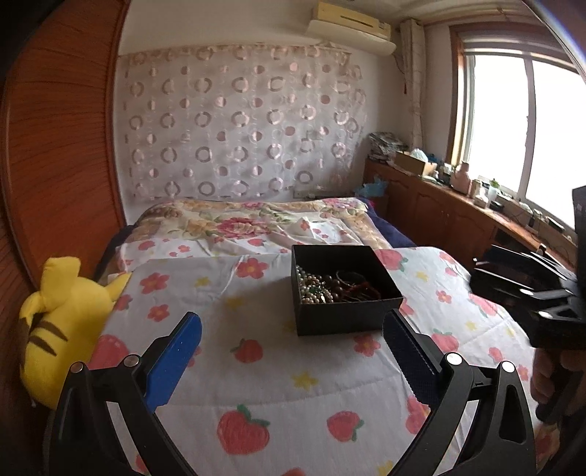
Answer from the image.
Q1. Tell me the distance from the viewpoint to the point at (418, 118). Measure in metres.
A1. Depth: 1.636 metres.

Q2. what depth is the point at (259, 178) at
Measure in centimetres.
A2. 201.0 centimetres or so.

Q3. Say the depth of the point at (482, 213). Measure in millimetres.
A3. Somewhere near 992 millimetres.

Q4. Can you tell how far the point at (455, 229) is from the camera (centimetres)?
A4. Its depth is about 121.9 centimetres.

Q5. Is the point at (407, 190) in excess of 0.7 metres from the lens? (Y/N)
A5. Y.

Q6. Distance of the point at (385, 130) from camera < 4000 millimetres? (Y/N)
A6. Y.

